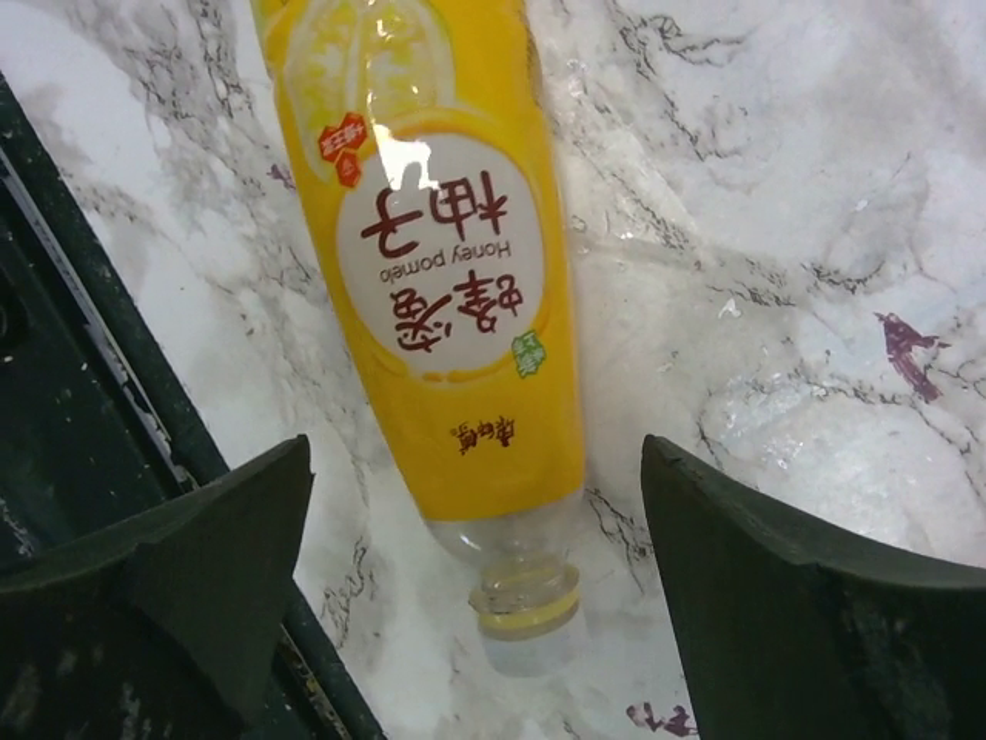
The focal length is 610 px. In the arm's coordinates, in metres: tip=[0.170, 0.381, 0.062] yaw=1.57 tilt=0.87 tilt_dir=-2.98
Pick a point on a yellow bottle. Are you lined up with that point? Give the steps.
Yellow bottle: pixel (416, 127)
Where the gripper would land if it went straight down: (476, 452)
Offset right in the image ~ -0.008 m
Offset up in the image ~ 0.075 m
Image right, in the arm's axes = (cos(yaw), sin(yaw)) = (cos(1.57), sin(1.57)) = (0.001, 1.000)
Image up, in the arm's axes = (-sin(yaw), cos(yaw)) = (-1.000, 0.001)
Move = offset right * image right + offset up * image up = -0.008 * (0.001, 1.000) + 0.075 * (-1.000, 0.001) = (-0.075, -0.008) m
New position = tip + move = (0.170, 0.381) + (-0.075, -0.008) = (0.095, 0.373) m
Distance to move = sqrt((-0.075)**2 + (-0.008)**2) = 0.075 m
Lined up (within 0.02 m)? 0.075 >= 0.02, so no
